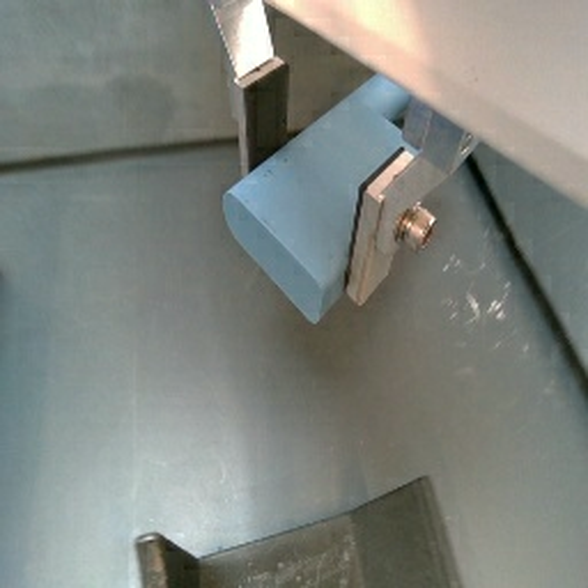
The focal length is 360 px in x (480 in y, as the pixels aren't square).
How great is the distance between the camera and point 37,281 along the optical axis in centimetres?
22.0

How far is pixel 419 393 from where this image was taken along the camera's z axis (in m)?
0.20

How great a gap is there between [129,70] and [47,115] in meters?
0.06

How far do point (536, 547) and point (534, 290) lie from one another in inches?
4.76

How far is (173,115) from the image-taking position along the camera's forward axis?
261 mm

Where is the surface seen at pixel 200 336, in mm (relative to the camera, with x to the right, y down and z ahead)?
(-50, 18, 210)

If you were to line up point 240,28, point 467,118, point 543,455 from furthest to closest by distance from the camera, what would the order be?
point 543,455
point 240,28
point 467,118

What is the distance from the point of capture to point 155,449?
0.598ft

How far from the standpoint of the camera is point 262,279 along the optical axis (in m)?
0.23

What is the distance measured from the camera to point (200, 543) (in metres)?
0.17

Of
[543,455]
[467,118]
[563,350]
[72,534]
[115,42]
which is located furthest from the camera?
[115,42]

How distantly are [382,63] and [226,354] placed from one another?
156 mm

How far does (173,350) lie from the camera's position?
20.5 centimetres

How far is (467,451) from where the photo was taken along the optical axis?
0.621 ft

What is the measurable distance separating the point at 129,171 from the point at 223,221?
0.08m

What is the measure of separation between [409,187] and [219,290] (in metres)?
0.14

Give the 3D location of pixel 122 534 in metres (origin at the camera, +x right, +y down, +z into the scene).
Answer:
(-0.076, 0.083, 0.166)

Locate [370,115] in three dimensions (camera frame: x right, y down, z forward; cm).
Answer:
(4.0, -6.5, 17.1)

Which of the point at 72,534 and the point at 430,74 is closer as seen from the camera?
the point at 430,74

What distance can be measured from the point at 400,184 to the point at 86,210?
8.69 inches

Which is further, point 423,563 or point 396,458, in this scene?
point 396,458

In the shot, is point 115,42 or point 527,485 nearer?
point 527,485

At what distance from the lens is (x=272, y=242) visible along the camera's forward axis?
0.14 m
